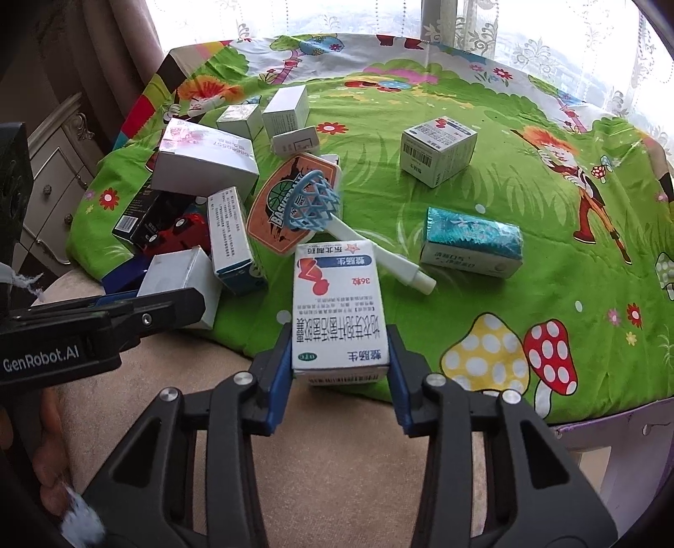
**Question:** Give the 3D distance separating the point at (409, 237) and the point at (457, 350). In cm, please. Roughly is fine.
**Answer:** 9cm.

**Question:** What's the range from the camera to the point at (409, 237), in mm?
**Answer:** 183mm.

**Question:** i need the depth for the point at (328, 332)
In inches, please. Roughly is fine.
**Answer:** 4in.

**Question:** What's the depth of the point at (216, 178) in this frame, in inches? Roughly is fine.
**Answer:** 7in.

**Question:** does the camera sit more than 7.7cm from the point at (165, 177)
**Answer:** Yep.

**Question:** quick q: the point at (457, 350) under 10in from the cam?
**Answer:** Yep.

